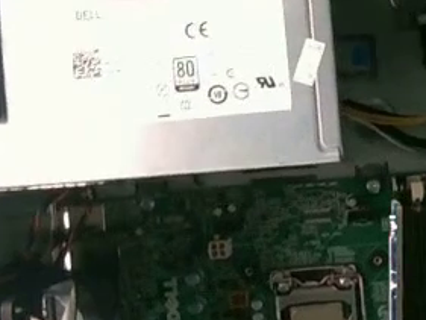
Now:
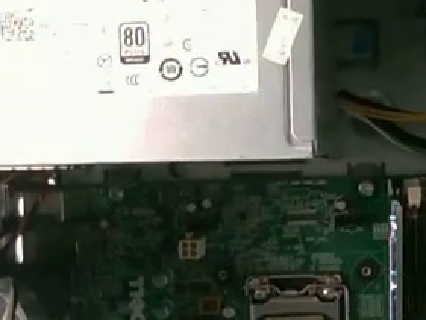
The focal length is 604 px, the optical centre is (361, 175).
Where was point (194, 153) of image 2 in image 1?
[239, 164]
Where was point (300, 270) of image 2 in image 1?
[318, 263]
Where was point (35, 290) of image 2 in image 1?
[90, 292]
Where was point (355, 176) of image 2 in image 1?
[363, 176]
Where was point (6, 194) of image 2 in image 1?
[55, 210]
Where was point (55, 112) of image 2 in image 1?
[122, 135]
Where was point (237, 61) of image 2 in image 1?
[272, 84]
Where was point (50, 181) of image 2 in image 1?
[89, 196]
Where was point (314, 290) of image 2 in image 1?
[332, 280]
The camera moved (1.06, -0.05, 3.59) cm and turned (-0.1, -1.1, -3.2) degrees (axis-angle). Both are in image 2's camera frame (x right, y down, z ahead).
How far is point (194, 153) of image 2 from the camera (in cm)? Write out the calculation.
Match in image 1: (239, 164)
Lens distortion: small
Corrected for the turn = (239, 164) rotated by (0.1, 1.1, 3.2) degrees = (252, 157)
Parallax in x = 252 - 194 = 58 px
Pixels from centre = 252 - 361 = -109 px
Depth = (focal length · move right - pixels from centre · move ahead) / parallax = (604 · 1.06 - (-109) · 3.59) / 58 = (640.24 - (-391.31)) / 58 = 1031.55 / 58 = 17.8 cm
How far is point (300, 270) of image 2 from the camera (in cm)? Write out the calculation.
Match in image 1: (318, 263)
Lens distortion: small
Corrected for the turn = (318, 263) rotated by (0.1, 1.1, 3.2) degrees = (325, 260)
Parallax in x = 325 - 300 = 25 px
Pixels from centre = 325 - 361 = -36 px
Depth = (focal length · move right - pixels from centre · move ahead) / parallax = (604 · 1.06 - (-36) · 3.59) / 25 = (640.24 - (-129.24)) / 25 = 769.48 / 25 = 30.8 cm
